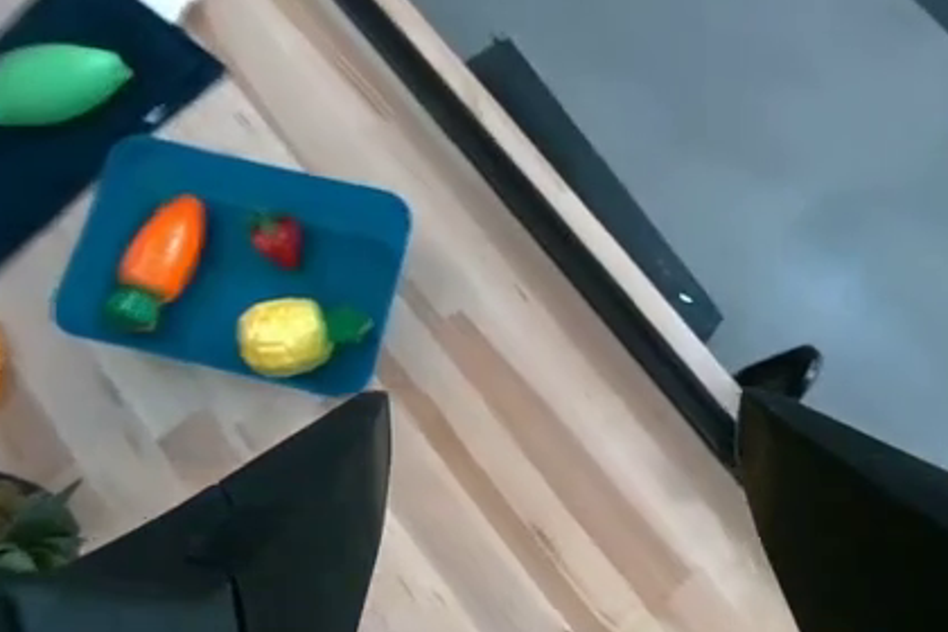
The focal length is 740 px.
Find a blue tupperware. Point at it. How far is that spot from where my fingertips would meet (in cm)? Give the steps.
Where the fingertips would meet: pixel (575, 419), depth: about 10.9 cm
Blue tupperware: pixel (350, 215), depth: about 47.9 cm
Ahead = object depth - fingertip depth = 47.9 - 10.9 = 37.0 cm
Right of the fingertips: about -11.0 cm
Down from the fingertips: about -7.0 cm
Total distance = sqrt(ahead^2 + right^2 + down^2) = sqrt(37.0^2 + (-11.0)^2 + (-7.0)^2) = 39.2 cm
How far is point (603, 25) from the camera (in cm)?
154.4
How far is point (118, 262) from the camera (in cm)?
45.6
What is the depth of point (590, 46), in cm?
152.9
